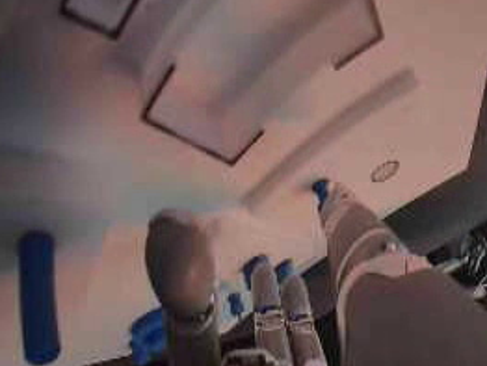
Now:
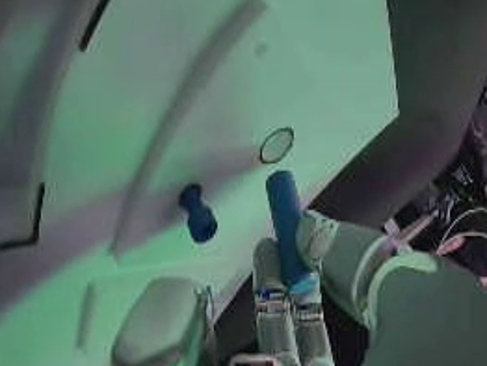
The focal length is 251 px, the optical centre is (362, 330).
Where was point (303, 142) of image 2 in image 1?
[397, 175]
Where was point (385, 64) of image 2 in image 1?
[466, 135]
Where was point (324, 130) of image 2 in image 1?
[412, 171]
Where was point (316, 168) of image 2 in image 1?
[394, 196]
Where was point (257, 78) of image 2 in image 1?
[391, 125]
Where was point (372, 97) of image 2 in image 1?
[450, 156]
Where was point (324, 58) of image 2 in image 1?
[431, 124]
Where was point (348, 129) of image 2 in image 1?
[427, 174]
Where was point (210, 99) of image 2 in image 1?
[363, 129]
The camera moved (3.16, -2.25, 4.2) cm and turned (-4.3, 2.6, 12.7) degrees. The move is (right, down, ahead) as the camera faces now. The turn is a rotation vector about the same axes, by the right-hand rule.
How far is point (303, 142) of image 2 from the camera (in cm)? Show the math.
Match in image 1: (397, 175)
Lens distortion: too large to triangulate
Depth ≈ 13.5 cm
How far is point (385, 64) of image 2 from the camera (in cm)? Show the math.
Match in image 1: (466, 135)
Lens distortion: too large to triangulate
Depth ≈ 12.1 cm
